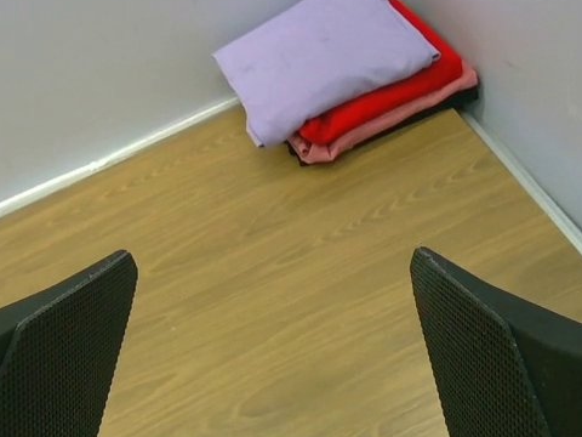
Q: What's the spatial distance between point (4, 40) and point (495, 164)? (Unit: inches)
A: About 24.8 in
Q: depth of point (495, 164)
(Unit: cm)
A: About 54.3 cm
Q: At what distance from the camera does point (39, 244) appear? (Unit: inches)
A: About 27.5 in
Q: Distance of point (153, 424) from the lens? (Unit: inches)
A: About 19.4 in
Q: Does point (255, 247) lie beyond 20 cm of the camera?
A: Yes
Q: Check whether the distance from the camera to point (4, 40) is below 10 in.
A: No
